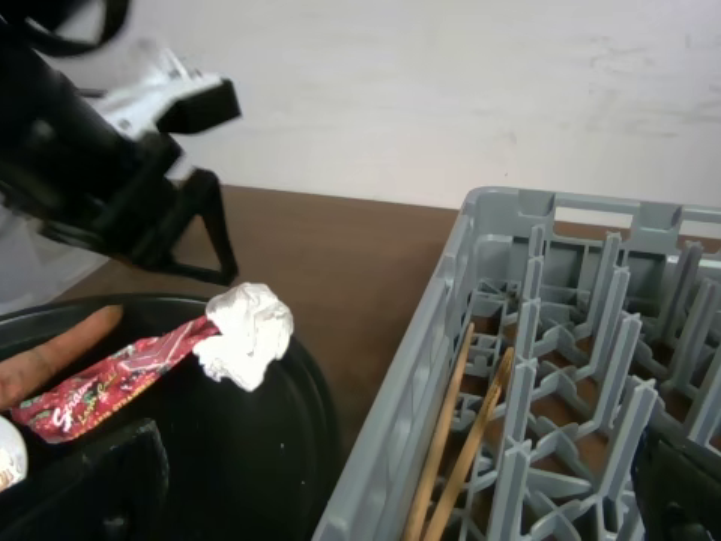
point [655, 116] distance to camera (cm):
50.6
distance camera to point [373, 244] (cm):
55.6
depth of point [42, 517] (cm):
6.7
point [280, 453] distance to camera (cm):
30.3
